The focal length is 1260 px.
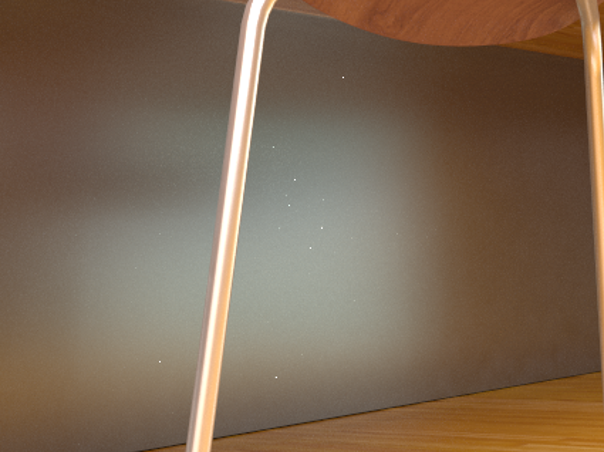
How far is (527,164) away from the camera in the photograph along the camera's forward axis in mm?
2101

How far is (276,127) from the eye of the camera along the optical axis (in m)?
1.71

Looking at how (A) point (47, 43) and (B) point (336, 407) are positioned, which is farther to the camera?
(B) point (336, 407)

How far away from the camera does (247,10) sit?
0.62 meters

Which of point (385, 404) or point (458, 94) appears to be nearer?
point (385, 404)

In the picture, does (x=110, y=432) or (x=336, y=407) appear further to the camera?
(x=336, y=407)

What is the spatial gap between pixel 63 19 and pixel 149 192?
22 centimetres

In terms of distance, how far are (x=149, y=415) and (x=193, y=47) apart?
463 mm

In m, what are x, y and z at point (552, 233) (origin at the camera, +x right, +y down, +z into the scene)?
(0.43, 0.01, 2.14)

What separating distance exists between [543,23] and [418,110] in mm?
1100

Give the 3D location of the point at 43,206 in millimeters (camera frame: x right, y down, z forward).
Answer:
(-288, -20, 1453)

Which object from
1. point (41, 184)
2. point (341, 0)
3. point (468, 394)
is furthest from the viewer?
point (468, 394)

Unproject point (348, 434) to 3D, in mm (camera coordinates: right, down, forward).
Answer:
(58, 258, 1552)

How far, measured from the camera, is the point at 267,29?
5.62 ft

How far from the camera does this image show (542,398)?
1819 mm

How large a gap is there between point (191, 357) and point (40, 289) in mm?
226

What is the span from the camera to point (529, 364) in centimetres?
207

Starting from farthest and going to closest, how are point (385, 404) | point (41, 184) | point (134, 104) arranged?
point (385, 404) → point (134, 104) → point (41, 184)

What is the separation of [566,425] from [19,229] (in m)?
0.67

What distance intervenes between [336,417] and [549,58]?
78 cm

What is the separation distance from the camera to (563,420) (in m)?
1.55

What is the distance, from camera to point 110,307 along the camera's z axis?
1.50 metres

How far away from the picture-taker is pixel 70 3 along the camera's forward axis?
4.93 ft
